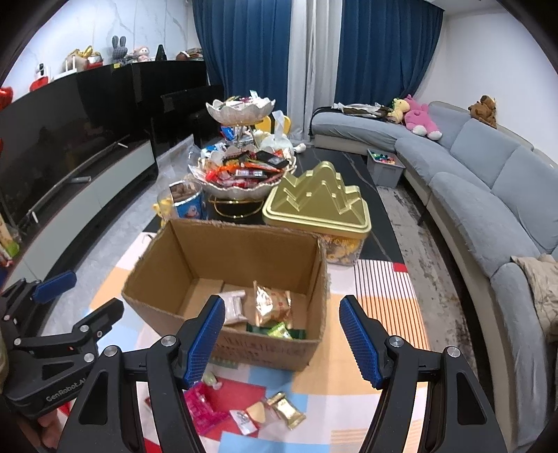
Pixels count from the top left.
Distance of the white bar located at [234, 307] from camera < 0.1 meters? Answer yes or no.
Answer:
no
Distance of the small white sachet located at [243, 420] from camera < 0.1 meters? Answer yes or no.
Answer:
no
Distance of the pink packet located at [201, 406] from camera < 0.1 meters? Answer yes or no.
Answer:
no
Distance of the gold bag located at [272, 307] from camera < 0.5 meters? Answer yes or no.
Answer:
yes
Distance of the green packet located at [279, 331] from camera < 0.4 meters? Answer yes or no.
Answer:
yes
